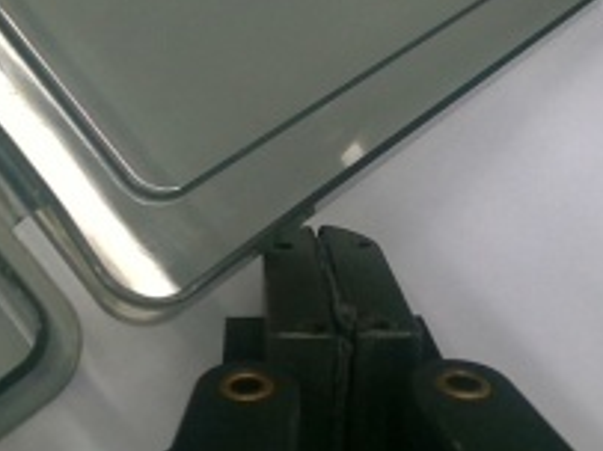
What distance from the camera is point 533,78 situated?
142mm

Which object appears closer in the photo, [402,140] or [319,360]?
[319,360]

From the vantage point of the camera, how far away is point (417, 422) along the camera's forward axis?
6.7 centimetres

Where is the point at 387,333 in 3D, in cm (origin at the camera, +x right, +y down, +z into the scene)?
(1.0, 1.3, 7.6)

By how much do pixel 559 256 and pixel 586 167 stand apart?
2.2 centimetres

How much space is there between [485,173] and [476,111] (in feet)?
0.046

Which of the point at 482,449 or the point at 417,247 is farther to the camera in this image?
the point at 417,247

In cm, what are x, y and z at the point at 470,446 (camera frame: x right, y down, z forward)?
(1.6, 2.1, 6.1)

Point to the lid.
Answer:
[224, 16]

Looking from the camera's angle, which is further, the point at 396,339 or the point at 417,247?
the point at 417,247

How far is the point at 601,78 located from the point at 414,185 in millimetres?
54

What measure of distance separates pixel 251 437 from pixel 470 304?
0.071 m

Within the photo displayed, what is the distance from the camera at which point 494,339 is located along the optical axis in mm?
121

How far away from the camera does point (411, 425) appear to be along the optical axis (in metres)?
0.069

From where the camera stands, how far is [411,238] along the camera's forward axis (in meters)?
0.123

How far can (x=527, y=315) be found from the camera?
124 mm

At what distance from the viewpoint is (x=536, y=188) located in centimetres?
13.3

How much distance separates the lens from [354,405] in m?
0.077
